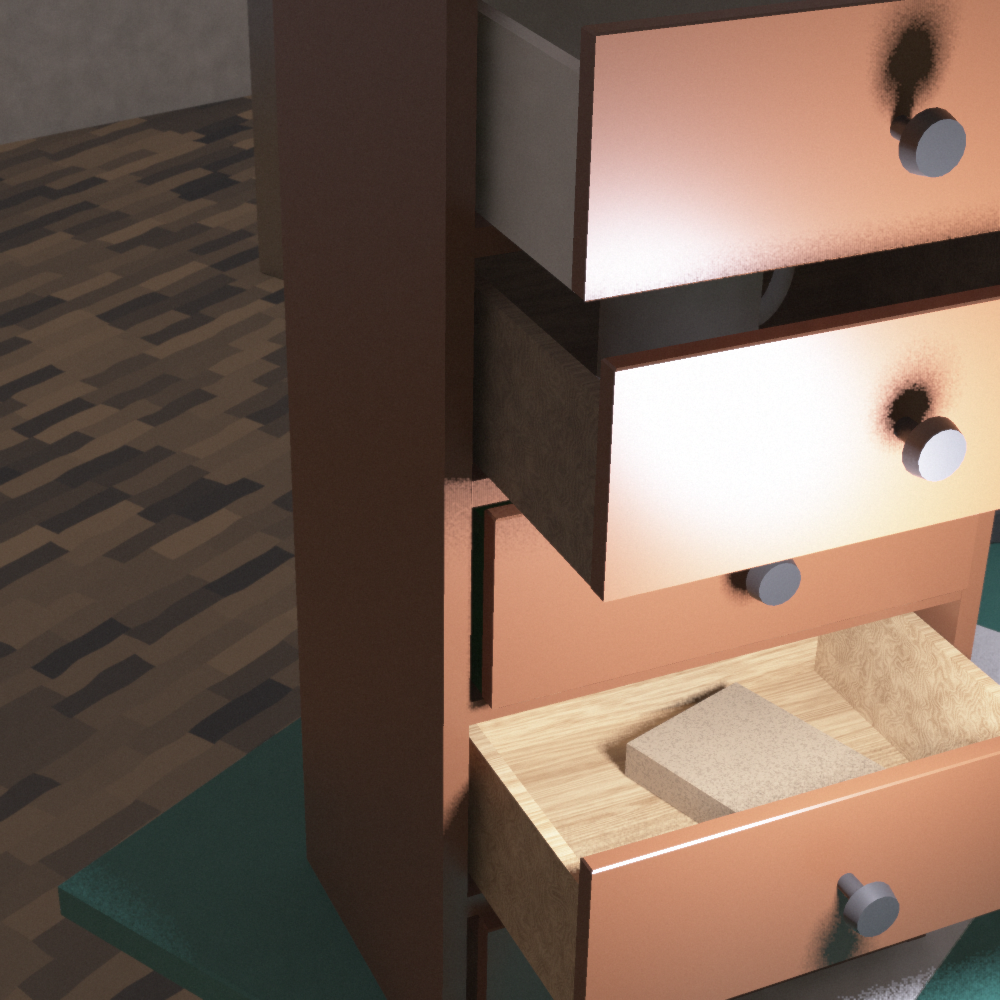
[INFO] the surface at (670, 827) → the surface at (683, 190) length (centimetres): 43
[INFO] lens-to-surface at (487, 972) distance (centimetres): 103
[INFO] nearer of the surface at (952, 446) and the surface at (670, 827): surface at (952, 446)
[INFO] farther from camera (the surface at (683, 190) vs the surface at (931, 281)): surface at (931, 281)
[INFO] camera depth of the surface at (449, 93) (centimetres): 80
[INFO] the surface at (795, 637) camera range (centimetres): 103
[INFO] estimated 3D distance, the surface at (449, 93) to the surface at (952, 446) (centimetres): 25
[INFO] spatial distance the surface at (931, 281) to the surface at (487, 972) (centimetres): 43
